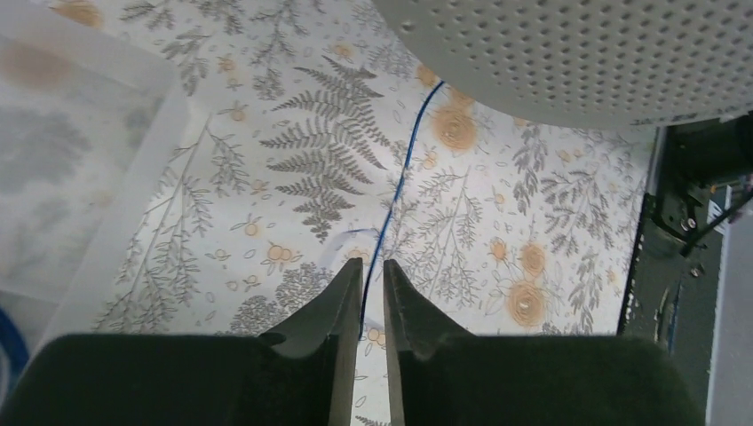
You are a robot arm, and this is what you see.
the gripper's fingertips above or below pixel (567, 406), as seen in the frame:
above
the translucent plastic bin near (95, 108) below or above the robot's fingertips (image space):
above
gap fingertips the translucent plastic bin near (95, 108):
9.4 inches
